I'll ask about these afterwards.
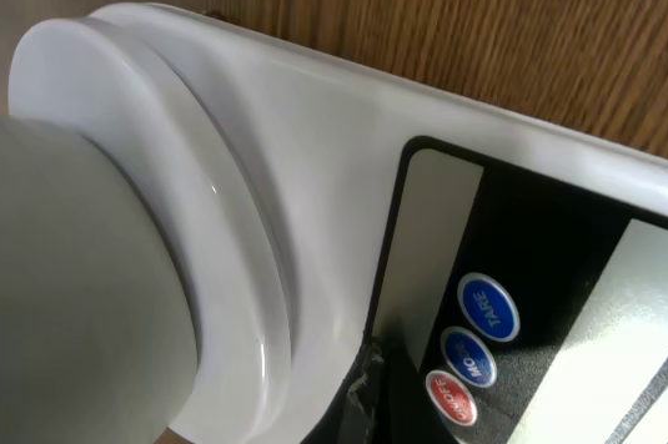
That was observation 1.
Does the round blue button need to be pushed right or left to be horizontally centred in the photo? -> left
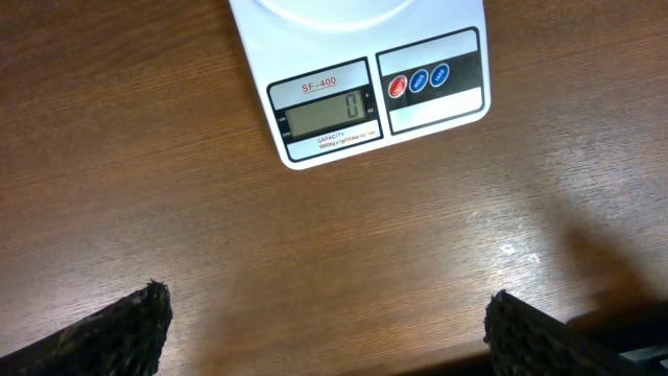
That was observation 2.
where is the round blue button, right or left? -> right
